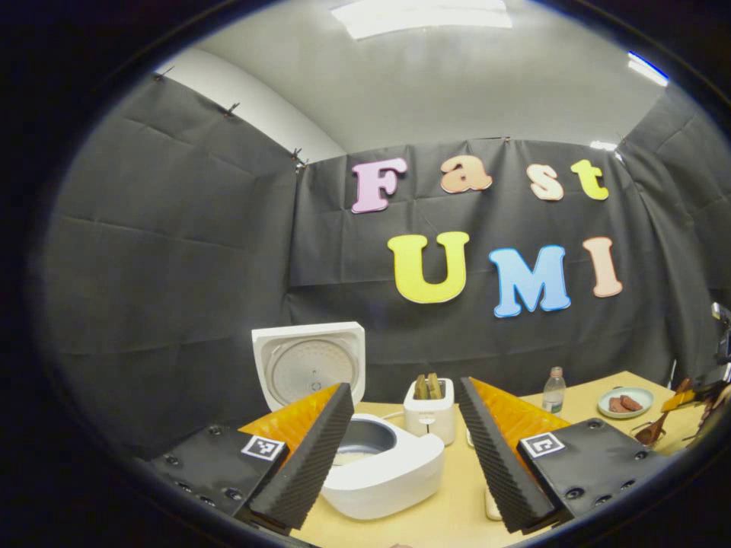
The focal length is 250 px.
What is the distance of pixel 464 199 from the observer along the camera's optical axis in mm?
966

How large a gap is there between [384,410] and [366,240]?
86.3 cm

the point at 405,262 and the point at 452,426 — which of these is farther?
the point at 405,262

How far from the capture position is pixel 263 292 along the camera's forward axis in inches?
41.83

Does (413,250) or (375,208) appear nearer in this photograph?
(413,250)

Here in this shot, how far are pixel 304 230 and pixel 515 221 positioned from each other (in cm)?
103.0

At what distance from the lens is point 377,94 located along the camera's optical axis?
1.972 meters

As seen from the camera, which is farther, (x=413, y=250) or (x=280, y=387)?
(x=413, y=250)

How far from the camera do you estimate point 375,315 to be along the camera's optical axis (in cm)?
102.6

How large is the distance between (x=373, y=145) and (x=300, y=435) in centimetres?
357.0

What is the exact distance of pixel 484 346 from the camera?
0.835 meters

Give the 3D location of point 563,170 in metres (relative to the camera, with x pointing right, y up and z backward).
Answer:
(0.931, 0.596, -0.786)

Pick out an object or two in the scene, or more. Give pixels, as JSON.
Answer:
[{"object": "rice cooker", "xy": [384, 473]}]

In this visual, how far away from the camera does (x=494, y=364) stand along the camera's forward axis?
0.803 metres

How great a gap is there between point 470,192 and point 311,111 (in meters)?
2.626

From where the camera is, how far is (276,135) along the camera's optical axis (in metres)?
2.042

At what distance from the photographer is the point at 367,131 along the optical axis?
266.1 centimetres

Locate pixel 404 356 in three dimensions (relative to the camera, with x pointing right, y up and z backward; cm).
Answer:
(15.6, -39.4, -95.4)
